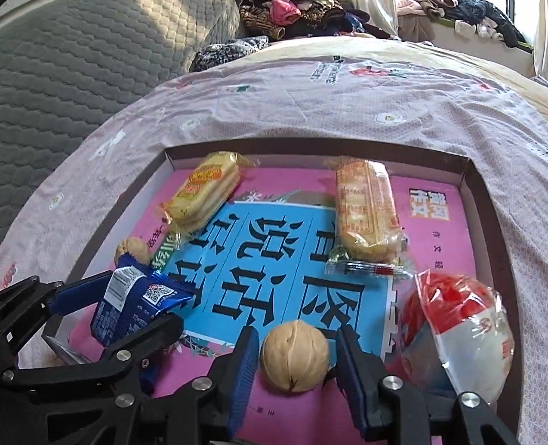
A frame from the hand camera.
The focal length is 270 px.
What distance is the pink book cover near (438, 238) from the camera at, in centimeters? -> Approximately 15.6 centimeters.
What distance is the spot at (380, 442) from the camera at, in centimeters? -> Approximately 8.3 centimeters.
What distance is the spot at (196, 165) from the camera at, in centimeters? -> Approximately 27.2 centimeters.
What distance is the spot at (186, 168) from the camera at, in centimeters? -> Approximately 27.8 centimeters.
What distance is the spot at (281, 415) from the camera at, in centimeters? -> Approximately 10.4 centimeters.
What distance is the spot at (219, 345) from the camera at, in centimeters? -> Approximately 13.8 centimeters.
